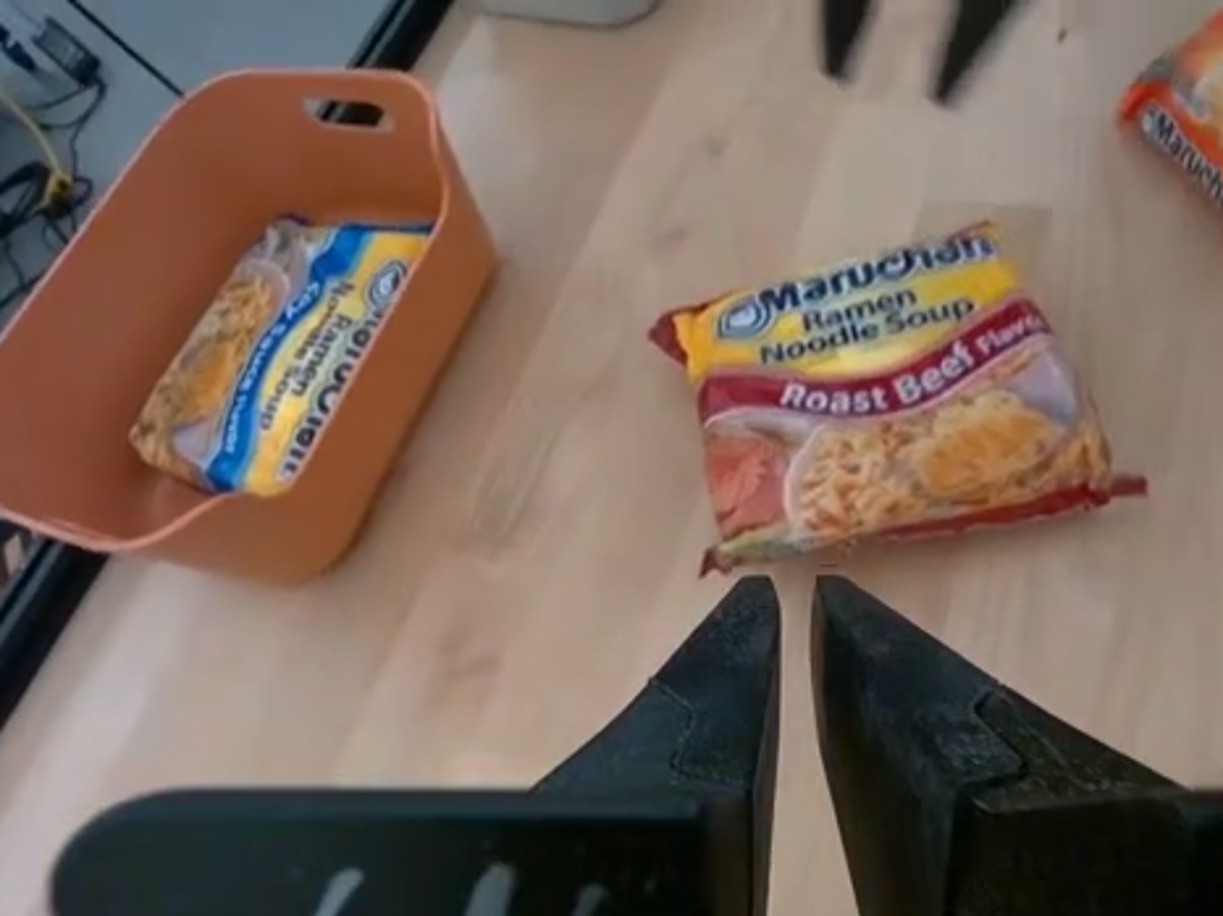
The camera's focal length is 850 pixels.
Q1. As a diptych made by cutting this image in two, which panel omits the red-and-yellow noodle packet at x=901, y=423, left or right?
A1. left

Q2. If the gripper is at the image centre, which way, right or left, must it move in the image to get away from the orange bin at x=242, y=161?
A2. right

